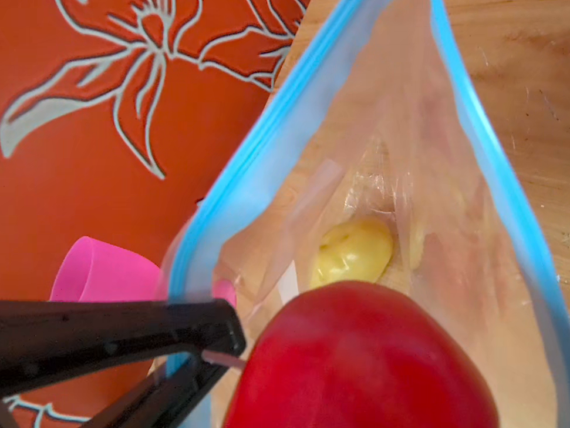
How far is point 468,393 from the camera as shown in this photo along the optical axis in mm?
67

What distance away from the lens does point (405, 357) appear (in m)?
0.068

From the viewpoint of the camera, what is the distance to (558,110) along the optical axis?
11.17 inches

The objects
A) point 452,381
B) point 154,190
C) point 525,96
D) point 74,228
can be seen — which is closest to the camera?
point 452,381

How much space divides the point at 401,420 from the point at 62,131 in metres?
0.557

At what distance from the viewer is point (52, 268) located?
1.834 ft

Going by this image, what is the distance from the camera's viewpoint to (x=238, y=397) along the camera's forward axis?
7.6 centimetres

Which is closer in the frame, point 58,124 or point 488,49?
point 488,49

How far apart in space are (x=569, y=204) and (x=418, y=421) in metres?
0.275

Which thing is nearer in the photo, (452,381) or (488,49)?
(452,381)

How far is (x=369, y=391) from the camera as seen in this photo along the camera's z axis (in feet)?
0.212

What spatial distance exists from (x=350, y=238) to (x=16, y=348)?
0.267 meters

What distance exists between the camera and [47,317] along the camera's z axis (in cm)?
11.1

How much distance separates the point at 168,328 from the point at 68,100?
1.608 ft

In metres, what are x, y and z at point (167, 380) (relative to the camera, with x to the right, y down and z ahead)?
(-0.032, 0.045, 0.123)

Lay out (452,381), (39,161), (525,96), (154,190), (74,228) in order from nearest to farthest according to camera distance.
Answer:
(452,381)
(525,96)
(39,161)
(74,228)
(154,190)

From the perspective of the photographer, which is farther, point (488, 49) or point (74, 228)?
point (74, 228)

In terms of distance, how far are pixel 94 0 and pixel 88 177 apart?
0.196 metres

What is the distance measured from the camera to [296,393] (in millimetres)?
68

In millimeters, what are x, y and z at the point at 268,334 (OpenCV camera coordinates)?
(-2, 23, 82)

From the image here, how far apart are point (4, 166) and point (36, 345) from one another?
1.589 feet

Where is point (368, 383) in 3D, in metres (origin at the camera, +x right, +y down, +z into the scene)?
(0.015, 0.027, 0.065)

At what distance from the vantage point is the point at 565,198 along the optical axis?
261 mm
